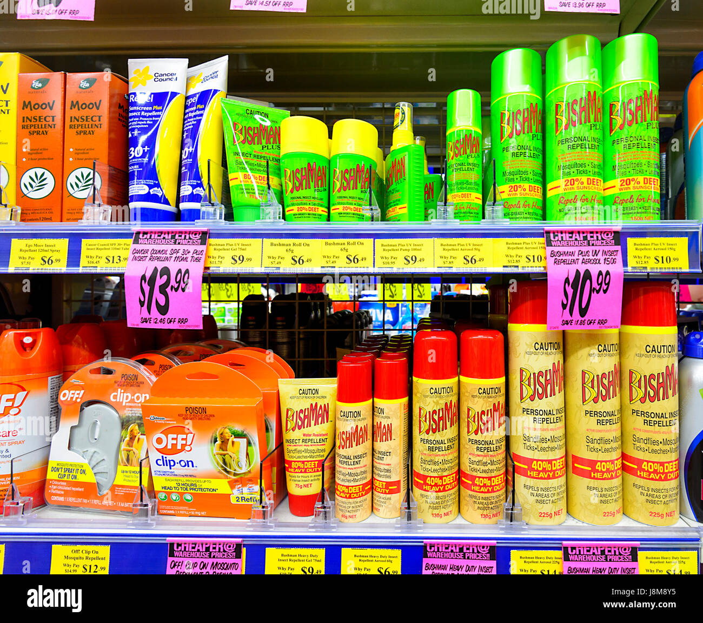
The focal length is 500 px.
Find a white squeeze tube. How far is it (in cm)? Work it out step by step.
Position in the image: (203, 135)
Endpoints: (194, 219), (210, 60)
Size in pixels = sqrt((210 - 194)^2 + (219 - 60)^2) = 160 px
Physical size ≈ 15.3 cm
Depth = focal length * physical size / size in pixels = 500 * 15.3 / 160 = 47.8 cm
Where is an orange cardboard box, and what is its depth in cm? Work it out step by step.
Position in the image: (39, 146)
Endpoints: (39, 222), (41, 73)
Size in pixels = sqrt((41 - 39)^2 + (222 - 73)^2) = 149 px
Physical size ≈ 14.5 cm
Depth = focal length * physical size / size in pixels = 500 * 14.5 / 149 = 48.7 cm
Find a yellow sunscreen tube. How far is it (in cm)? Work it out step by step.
Position in the image: (308, 438)
Endpoints: (305, 516), (309, 378)
Size in pixels = sqrt((309 - 305)^2 + (516 - 378)^2) = 138 px
Physical size ≈ 12.2 cm
Depth = focal length * physical size / size in pixels = 500 * 12.2 / 138 = 44.2 cm
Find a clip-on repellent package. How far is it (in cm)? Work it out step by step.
Position in the image: (206, 442)
Endpoints: (196, 361), (216, 516)
Size in pixels = sqrt((216 - 196)^2 + (516 - 361)^2) = 156 px
Physical size ≈ 13.8 cm
Depth = focal length * physical size / size in pixels = 500 * 13.8 / 156 = 44.2 cm
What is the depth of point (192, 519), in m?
0.44
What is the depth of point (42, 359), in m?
0.46
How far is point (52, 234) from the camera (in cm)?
44.2
